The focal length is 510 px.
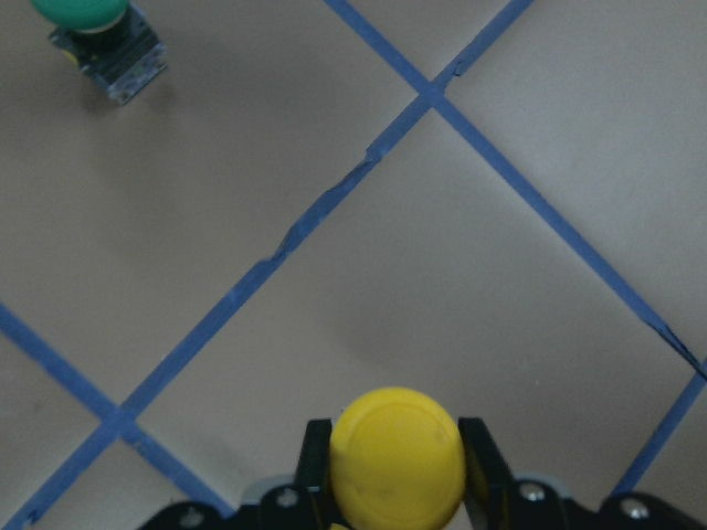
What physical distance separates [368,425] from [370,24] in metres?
0.229

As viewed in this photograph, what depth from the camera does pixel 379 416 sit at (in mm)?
143

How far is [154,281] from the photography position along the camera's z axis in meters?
0.250

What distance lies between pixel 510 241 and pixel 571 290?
0.047 meters

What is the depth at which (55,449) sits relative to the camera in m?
0.234

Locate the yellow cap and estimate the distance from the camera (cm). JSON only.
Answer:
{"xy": [397, 453], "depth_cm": 13.8}

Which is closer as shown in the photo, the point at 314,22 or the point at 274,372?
the point at 274,372

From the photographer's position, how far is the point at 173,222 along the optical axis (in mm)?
255

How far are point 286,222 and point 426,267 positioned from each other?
0.079 metres

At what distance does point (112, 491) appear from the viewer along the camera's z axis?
237 millimetres

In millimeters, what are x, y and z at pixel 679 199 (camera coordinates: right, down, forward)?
(202, -41, 319)

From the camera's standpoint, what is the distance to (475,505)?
5.29 inches

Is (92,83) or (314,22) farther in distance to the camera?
(314,22)

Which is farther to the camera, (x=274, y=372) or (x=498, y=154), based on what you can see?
(x=498, y=154)

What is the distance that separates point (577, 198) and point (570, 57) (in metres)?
0.087

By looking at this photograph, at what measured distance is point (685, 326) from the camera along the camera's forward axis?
311 millimetres

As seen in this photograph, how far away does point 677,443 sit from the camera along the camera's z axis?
302 millimetres

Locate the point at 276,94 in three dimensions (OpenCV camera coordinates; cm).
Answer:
(-4.2, -9.0, 27.2)
